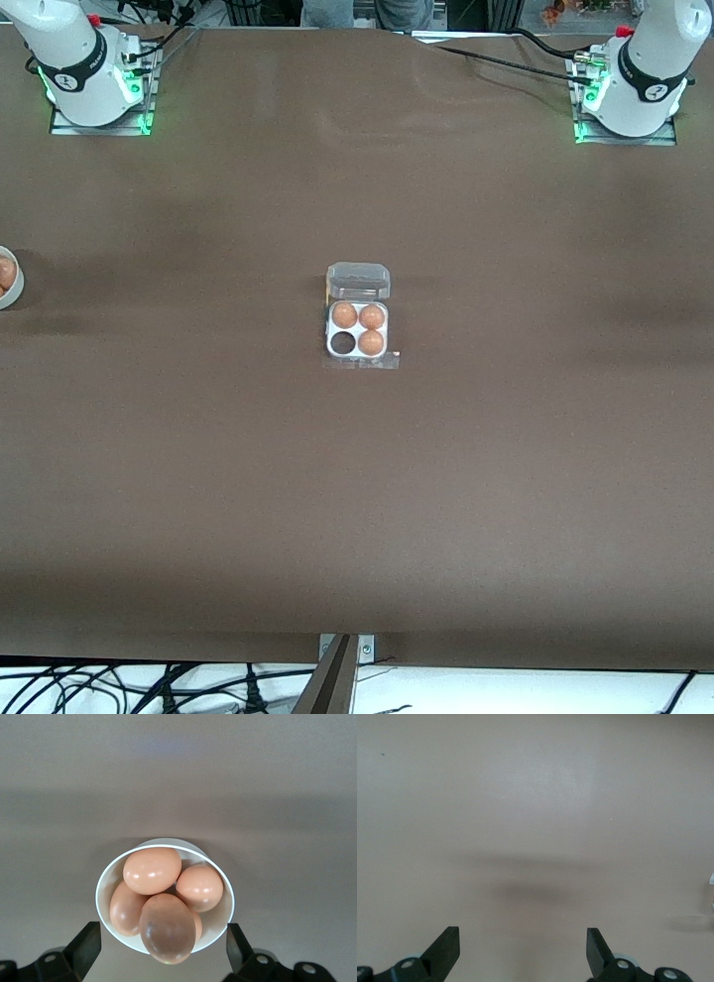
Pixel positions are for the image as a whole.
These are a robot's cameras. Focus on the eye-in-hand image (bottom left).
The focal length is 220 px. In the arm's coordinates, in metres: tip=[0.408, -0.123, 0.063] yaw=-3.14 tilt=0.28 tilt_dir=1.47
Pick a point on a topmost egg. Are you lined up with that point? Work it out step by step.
Topmost egg: at (168, 927)
Spot straight below the gripper: (165, 927)
Error right in the picture ≈ 0.002 m
Error up in the picture ≈ 0.005 m
Picture right, in the arm's axes = (cos(yaw), sin(yaw)) = (cos(-3.14), sin(-3.14)) = (-1.000, -0.002)
Picture up, in the arm's axes = (-sin(yaw), cos(yaw)) = (0.002, -1.000)
Move = error right × picture right + error up × picture up = 0.002 × (-1.000, -0.002) + 0.005 × (0.002, -1.000) = (-0.002, -0.005) m
Target = tip + move = (0.408, -0.123) + (-0.002, -0.005) = (0.406, -0.128) m
Length of the move = √((-0.002)² + (-0.005)²) = 0.005 m
Lined up (within 0.02 m)? 0.005 < 0.02, so yes
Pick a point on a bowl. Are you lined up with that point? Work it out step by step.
Bowl: at (218, 923)
Spot straight below the gripper: (165, 927)
Error right in the picture ≈ 0.046 m
Error up in the picture ≈ -0.021 m
Picture right, in the arm's axes = (cos(yaw), sin(yaw)) = (cos(-3.14), sin(-3.14)) = (-1.000, -0.002)
Picture up, in the arm's axes = (-sin(yaw), cos(yaw)) = (0.002, -1.000)
Move = error right × picture right + error up × picture up = 0.046 × (-1.000, -0.002) + (-0.021) × (0.002, -1.000) = (-0.046, 0.021) m
Target = tip + move = (0.408, -0.123) + (-0.046, 0.021) = (0.362, -0.102) m
Length of the move = √((-0.046)² + 0.021²) = 0.051 m
Lined up (within 0.02 m)? 0.051 ≥ 0.02, so no
